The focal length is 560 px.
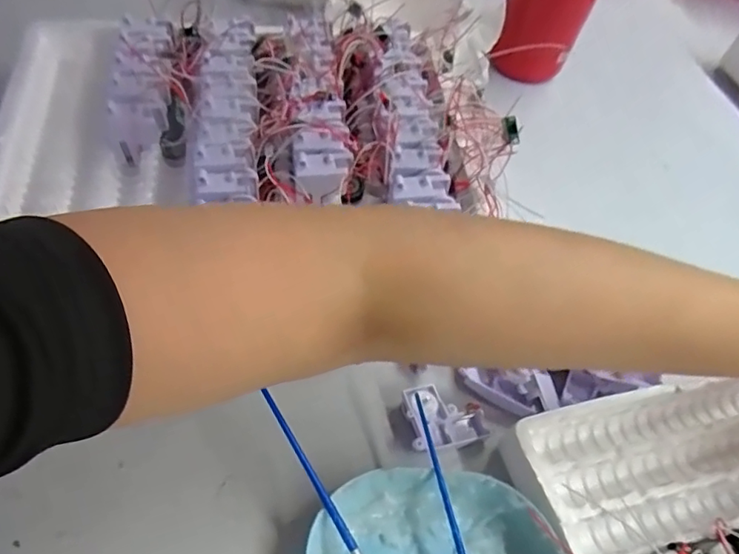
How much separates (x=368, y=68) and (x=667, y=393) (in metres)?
0.317

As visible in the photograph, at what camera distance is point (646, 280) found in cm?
25.6

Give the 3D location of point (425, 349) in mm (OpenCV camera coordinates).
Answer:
(24, 33, 248)

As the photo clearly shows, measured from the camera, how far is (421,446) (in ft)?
1.047

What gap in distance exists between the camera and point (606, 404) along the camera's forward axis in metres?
0.341

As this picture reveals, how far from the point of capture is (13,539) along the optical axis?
25.9 cm

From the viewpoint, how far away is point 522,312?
9.56 inches

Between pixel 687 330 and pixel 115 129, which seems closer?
pixel 687 330

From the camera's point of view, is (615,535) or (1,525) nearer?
(1,525)

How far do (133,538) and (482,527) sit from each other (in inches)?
7.59

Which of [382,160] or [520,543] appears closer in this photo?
[520,543]

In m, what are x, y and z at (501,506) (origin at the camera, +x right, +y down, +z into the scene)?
(0.072, 0.128, 0.305)

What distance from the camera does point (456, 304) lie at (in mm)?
232

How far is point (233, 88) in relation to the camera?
0.417m

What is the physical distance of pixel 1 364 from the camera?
0.142m

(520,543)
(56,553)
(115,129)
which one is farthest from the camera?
(115,129)

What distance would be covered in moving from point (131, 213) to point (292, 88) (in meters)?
0.252

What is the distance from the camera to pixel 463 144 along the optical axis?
17.24 inches

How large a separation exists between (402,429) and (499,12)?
386 millimetres

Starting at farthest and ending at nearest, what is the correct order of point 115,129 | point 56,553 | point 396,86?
point 396,86 > point 115,129 > point 56,553

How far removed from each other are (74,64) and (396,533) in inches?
17.73

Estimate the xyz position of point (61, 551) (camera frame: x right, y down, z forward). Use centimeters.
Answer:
(-16.3, 14.5, 26.1)

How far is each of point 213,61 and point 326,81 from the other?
8.7cm
